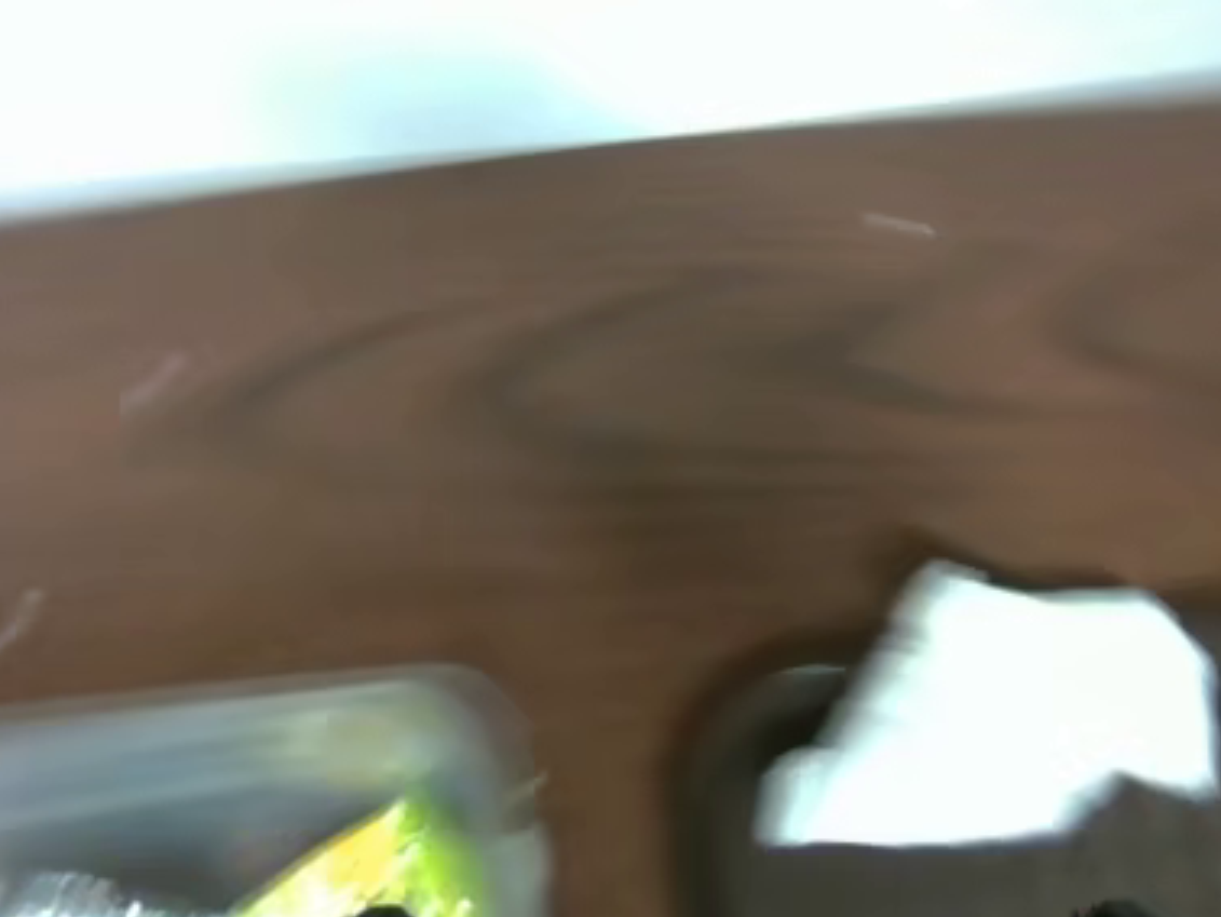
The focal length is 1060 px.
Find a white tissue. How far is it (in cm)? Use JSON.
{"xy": [1034, 698], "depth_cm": 28.7}
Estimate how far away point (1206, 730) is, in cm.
31.3
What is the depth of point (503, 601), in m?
0.323
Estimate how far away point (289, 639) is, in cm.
31.5
